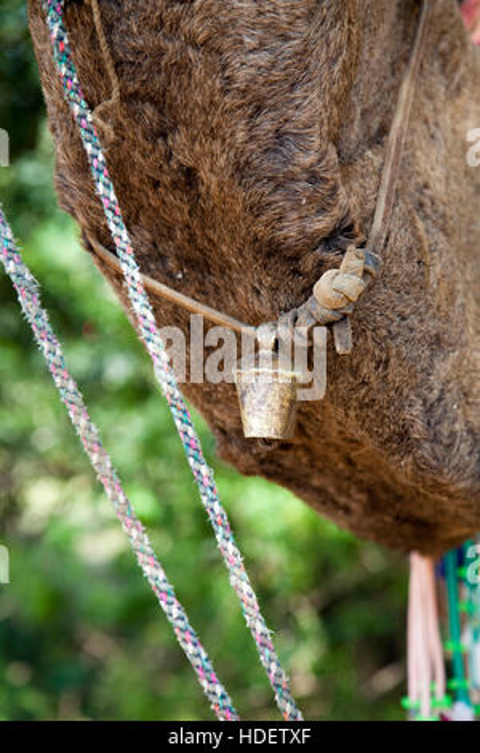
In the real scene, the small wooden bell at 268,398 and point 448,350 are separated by 194 mm, point to point.
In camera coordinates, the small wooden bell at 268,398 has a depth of 920 mm.
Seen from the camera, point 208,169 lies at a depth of 912 mm.
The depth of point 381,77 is 1015 mm.
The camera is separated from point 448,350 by 1031 mm.
